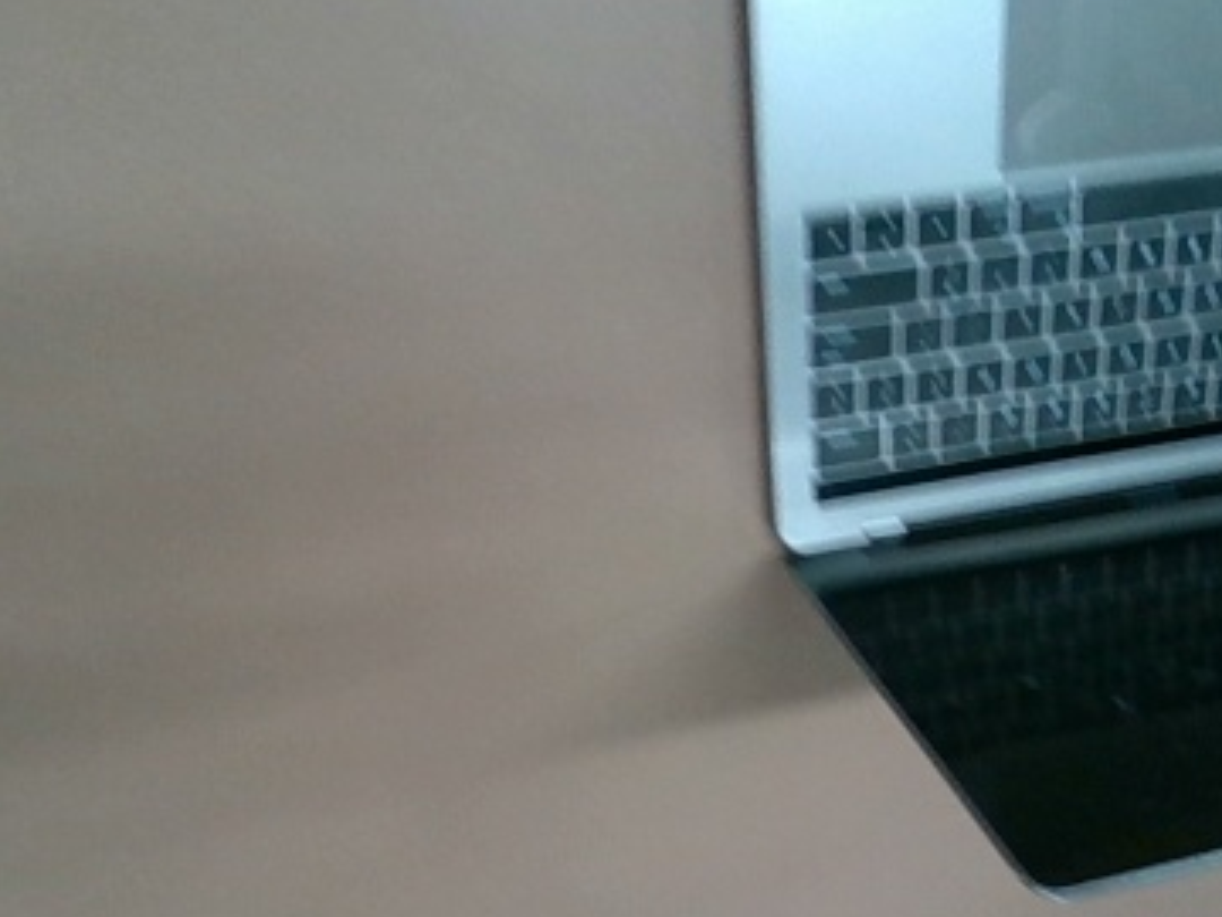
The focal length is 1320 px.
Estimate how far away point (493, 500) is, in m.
0.458
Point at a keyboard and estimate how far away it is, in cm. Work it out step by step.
Location: (1037, 320)
Edges: (1141, 183), (1175, 435)
Apparent span = √((1175 - 1141)² + (435 - 183)²) = 254 px
Actual span ≈ 9.7 cm
Depth = focal length · actual span / apparent span = 1320 · 9.7 / 254 = 50.4 cm
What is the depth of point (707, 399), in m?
0.460
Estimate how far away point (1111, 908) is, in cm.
61.6
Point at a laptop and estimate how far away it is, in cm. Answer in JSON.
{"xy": [1149, 161], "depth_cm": 45.3}
